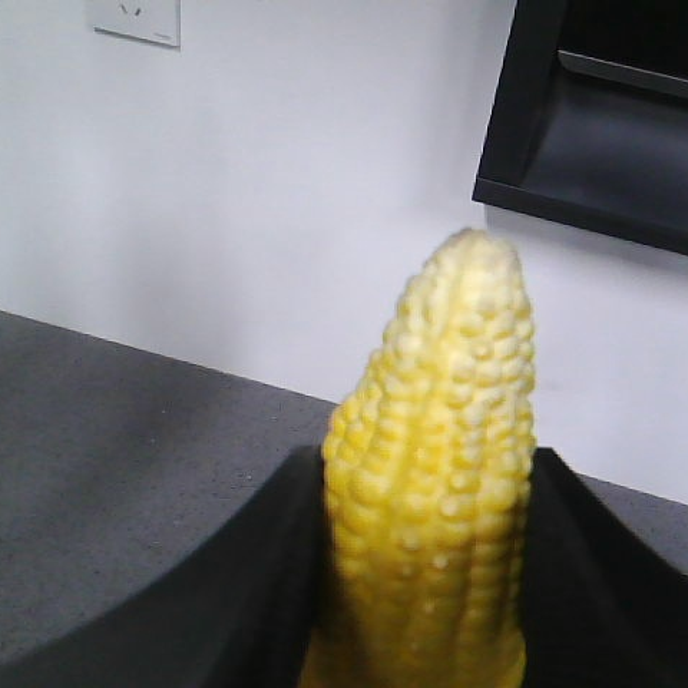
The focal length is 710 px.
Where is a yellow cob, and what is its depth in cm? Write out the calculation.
Position in the image: (430, 443)
Opposite edges: (325, 455), (531, 465)
Size in the image = √((531 - 325)² + (465 - 455)²) = 206 px
Actual size ≈ 3.2 cm
Depth = focal length × actual size / size in the image = 710 × 3.2 / 206 = 11.0 cm
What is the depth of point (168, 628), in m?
0.068
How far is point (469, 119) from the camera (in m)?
0.627
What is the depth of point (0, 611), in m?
0.550
